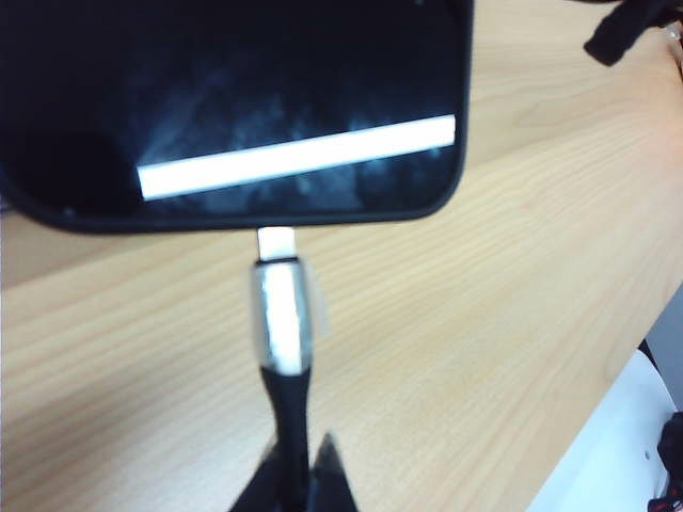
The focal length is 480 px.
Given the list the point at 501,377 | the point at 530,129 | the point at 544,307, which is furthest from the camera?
the point at 530,129

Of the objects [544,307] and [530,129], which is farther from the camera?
[530,129]

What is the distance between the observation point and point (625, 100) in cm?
51.4

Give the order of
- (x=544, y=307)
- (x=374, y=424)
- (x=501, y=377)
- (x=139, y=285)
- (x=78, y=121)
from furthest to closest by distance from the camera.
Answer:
(x=544, y=307) → (x=501, y=377) → (x=374, y=424) → (x=139, y=285) → (x=78, y=121)

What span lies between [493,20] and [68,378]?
36.4 centimetres

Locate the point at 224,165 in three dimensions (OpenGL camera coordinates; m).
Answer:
(-0.019, 0.014, -0.072)

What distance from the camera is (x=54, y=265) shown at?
0.462ft

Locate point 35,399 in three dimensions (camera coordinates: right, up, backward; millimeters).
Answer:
(-84, -38, -130)

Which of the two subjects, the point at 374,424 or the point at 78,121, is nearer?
the point at 78,121

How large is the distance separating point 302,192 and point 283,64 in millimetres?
20

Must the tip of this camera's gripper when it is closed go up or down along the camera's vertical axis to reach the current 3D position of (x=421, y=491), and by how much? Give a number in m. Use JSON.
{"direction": "down", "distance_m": 0.060}

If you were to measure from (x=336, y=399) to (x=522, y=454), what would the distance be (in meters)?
0.122

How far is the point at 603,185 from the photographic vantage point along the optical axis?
0.414 metres

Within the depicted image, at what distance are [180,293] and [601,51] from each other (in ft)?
0.479

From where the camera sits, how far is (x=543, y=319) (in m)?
0.299

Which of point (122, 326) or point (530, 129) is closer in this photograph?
point (122, 326)

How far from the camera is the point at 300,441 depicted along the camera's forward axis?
8.2 centimetres

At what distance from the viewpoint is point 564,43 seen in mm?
446

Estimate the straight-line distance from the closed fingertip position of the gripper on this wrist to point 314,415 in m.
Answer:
0.089

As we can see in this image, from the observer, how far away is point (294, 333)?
80 millimetres

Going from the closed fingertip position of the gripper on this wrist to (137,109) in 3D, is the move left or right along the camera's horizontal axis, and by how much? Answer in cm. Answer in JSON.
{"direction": "left", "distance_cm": 1.9}

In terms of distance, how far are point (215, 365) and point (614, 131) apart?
17.86 inches

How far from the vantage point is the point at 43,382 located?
5.18 inches

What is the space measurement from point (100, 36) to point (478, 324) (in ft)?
0.747

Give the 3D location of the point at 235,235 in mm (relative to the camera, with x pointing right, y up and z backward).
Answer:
(-43, 8, -180)

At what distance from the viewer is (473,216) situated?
0.281m

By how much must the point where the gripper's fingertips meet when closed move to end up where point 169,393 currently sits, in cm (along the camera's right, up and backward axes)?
(-4.7, -0.4, -5.6)
